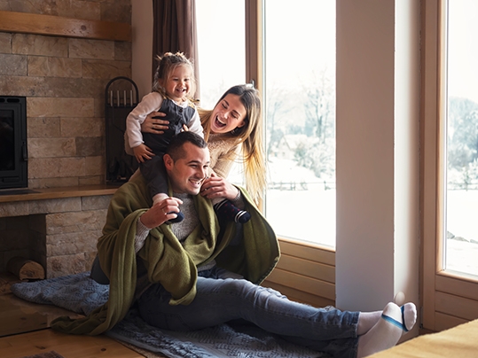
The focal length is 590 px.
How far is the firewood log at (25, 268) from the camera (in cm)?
405.1
